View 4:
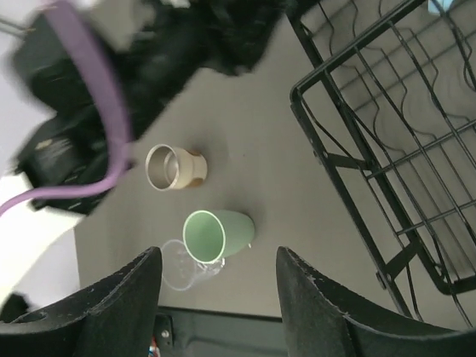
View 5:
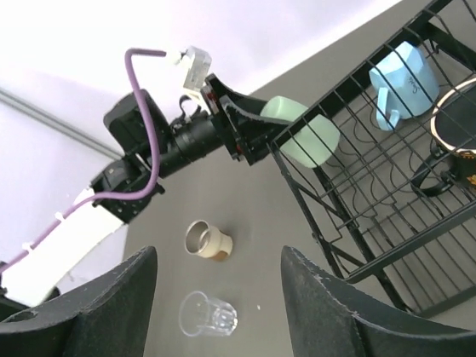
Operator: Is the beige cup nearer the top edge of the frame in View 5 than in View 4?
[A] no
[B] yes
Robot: A
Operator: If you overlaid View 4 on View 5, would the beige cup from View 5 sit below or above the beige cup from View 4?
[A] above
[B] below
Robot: B
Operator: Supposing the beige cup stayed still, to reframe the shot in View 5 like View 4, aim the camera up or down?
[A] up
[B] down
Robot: B
